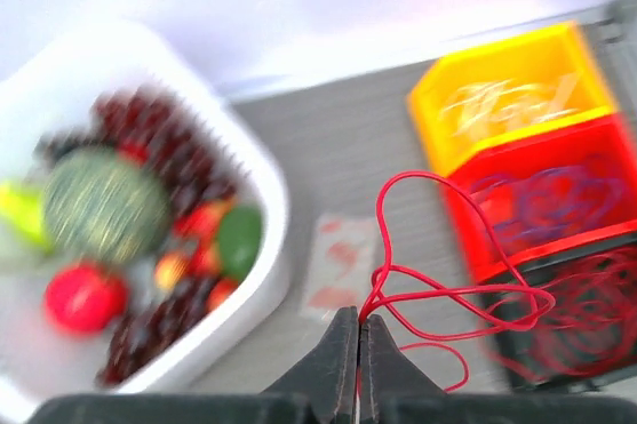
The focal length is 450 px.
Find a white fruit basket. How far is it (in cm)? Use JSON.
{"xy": [49, 97], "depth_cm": 46.6}
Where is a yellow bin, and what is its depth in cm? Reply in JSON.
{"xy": [532, 84], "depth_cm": 53.0}
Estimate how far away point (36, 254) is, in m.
0.503
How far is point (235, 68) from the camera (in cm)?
58.3
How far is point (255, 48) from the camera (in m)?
0.559
